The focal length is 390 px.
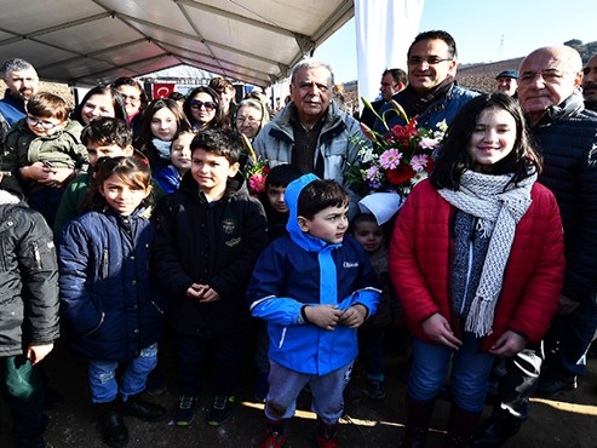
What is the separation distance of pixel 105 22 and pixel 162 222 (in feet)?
31.4

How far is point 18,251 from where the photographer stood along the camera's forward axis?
6.00ft

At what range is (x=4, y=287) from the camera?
5.90 feet

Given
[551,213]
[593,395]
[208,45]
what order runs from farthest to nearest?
[208,45] > [593,395] > [551,213]

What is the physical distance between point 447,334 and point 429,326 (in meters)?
0.09

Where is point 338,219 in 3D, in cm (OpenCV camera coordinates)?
(20, -2, 201)

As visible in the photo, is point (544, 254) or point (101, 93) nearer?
point (544, 254)

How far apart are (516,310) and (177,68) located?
19.0m

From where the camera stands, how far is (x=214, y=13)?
311 inches

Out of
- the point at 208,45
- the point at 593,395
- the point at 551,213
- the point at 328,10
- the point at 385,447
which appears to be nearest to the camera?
the point at 551,213

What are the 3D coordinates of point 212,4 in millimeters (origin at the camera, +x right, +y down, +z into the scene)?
(-1684, -4271, 7468)

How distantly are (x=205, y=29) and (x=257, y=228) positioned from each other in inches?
360

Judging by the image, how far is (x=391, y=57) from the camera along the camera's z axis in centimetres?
471

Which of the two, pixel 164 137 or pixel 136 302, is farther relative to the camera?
pixel 164 137

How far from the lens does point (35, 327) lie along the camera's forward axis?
6.18 ft

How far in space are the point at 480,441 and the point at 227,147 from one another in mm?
2207

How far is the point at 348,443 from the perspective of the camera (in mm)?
2327

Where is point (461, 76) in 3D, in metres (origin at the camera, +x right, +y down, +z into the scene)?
(11.03, -10.00, 27.24)

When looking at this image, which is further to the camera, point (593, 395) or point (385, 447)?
point (593, 395)

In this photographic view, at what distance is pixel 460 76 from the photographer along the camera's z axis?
27427 millimetres

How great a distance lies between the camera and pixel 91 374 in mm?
2221

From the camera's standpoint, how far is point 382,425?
247cm

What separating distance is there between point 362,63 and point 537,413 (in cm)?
395
